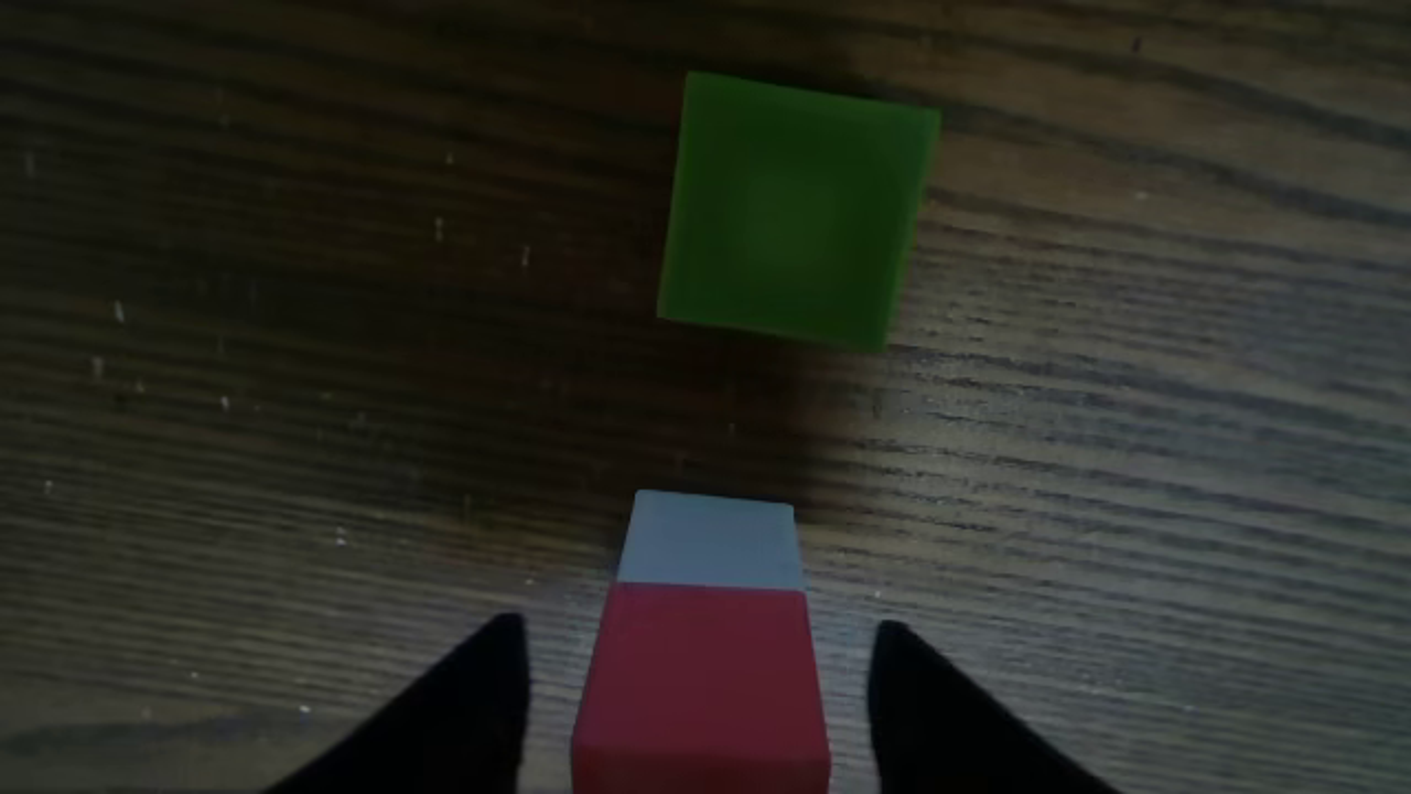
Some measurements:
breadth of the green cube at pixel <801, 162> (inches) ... 1.0
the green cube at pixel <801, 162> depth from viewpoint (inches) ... 2.9
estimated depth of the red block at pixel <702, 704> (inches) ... 2.8
